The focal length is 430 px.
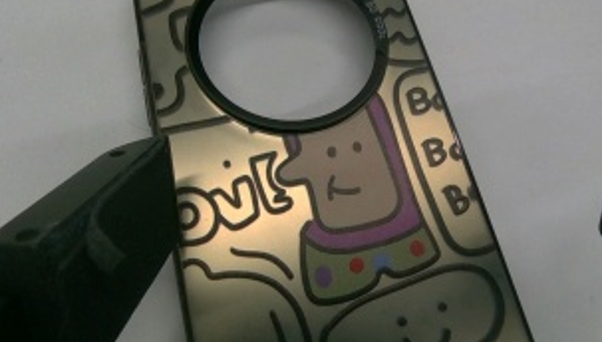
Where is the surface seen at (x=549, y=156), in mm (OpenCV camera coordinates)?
(79, -5, 129)

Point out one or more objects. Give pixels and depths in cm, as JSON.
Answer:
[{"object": "phone case", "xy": [320, 195], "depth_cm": 10.9}]

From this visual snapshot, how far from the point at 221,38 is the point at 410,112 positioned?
6.1 cm

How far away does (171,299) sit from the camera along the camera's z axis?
0.109 meters

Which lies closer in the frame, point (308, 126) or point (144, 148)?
point (144, 148)

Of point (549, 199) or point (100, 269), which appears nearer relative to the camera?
point (100, 269)

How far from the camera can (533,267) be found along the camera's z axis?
0.389ft

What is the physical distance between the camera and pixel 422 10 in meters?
0.140

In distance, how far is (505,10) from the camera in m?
0.144

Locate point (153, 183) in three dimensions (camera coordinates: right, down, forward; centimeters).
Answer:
(-2.6, 0.2, 8.0)

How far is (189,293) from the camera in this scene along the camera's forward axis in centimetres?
10.1

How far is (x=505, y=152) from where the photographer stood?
128 millimetres

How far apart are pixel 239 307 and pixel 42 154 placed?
0.215 feet

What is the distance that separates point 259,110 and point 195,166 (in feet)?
0.087

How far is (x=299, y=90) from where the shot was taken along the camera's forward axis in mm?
128

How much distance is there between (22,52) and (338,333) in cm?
11.4

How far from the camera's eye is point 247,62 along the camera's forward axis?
12.9 centimetres

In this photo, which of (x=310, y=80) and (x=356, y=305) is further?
(x=310, y=80)
